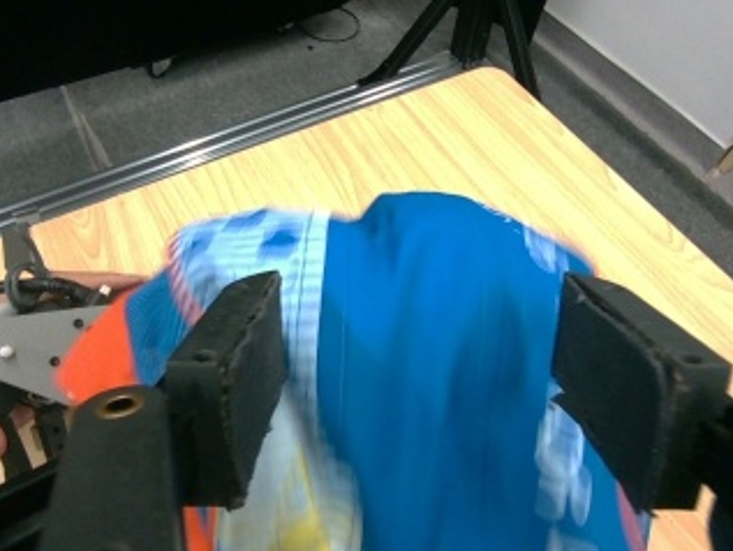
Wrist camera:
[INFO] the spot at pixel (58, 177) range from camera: 1.31 m.
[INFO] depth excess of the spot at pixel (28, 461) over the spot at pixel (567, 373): 0.18 m.
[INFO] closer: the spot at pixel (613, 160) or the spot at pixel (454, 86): The spot at pixel (454, 86).
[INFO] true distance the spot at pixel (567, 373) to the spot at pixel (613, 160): 1.52 m.
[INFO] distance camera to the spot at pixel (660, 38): 1.32 m.
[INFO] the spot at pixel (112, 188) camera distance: 1.29 m.
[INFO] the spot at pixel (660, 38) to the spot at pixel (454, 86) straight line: 1.10 m.
